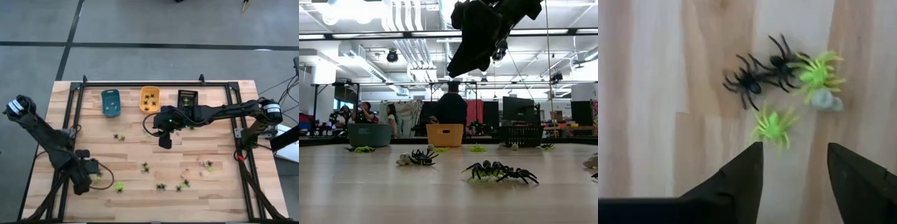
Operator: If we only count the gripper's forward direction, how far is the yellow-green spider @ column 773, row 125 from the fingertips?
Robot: 0.032 m
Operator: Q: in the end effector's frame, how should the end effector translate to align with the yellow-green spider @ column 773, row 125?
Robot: Left 0.012 m and up 0.000 m
